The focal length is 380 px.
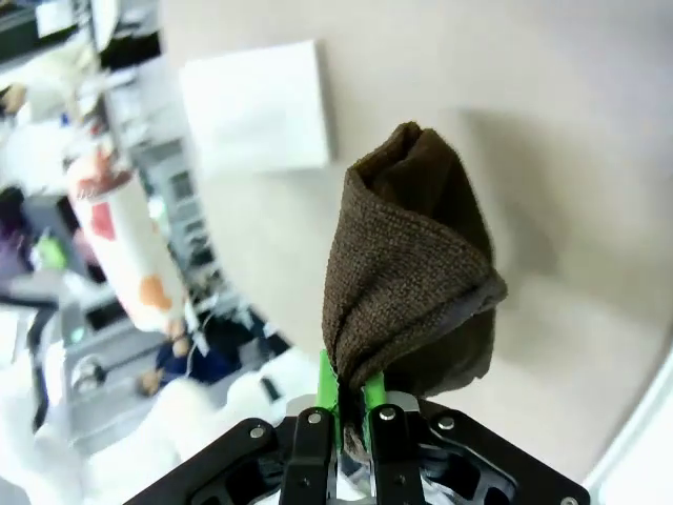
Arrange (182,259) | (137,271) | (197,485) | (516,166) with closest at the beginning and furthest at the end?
(197,485) < (516,166) < (137,271) < (182,259)

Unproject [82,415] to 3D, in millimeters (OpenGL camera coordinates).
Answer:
(-2731, -1674, -3275)

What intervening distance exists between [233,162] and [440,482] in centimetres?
30.5

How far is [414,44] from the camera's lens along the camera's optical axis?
208mm

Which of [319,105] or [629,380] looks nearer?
[629,380]

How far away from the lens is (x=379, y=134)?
27.0 centimetres

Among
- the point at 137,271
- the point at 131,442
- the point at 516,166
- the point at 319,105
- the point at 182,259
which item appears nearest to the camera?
the point at 516,166

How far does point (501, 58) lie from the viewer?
0.17m

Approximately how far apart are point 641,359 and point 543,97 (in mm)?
152

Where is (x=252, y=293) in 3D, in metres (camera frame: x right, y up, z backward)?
(-0.148, -0.059, -0.678)

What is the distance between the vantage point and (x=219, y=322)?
2.38 metres

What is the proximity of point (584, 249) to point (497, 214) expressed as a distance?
5.8 cm

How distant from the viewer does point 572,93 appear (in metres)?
0.15

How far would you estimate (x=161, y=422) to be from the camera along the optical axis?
643 millimetres

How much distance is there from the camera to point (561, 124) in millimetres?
159

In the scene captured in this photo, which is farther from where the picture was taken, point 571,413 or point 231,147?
point 231,147

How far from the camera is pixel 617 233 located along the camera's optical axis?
0.15m

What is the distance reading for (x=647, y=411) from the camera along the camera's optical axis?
141 mm

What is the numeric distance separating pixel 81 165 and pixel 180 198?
1970mm

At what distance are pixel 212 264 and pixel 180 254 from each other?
22.0cm

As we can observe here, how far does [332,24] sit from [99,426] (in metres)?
4.31

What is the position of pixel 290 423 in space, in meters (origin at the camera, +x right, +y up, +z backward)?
(-0.013, -0.046, -0.101)

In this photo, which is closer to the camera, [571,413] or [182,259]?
[571,413]
